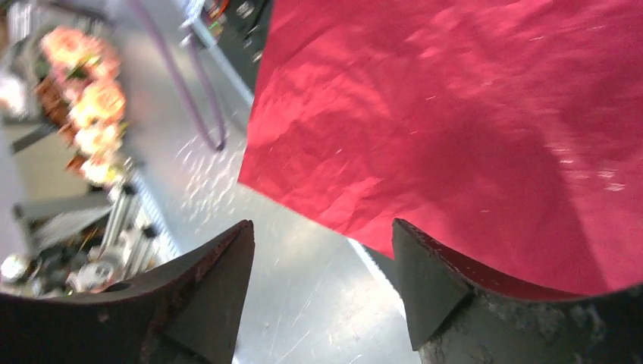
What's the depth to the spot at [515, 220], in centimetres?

24.5

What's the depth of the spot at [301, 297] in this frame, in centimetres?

40.4

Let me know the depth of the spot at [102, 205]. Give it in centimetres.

201.6

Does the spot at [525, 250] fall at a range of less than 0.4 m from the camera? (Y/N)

Y

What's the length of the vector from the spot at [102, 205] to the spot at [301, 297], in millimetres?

2101

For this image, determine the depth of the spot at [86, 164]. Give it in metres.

0.631

